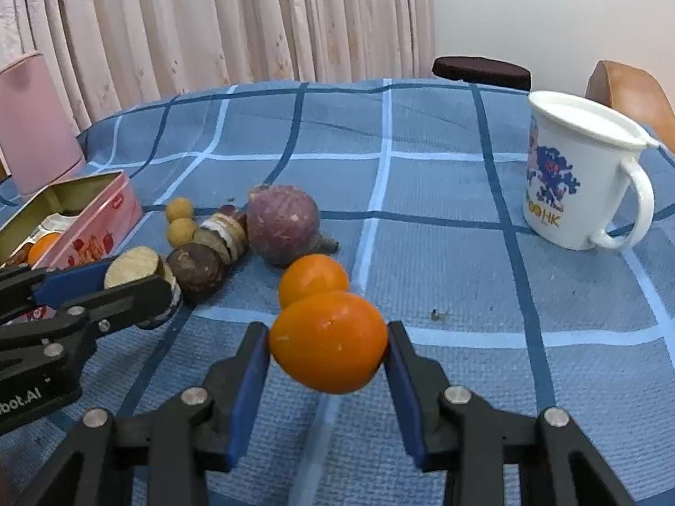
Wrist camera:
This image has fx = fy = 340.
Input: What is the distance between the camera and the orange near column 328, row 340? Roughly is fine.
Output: 10 centimeters.
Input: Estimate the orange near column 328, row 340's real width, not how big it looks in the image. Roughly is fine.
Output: 4 centimeters.
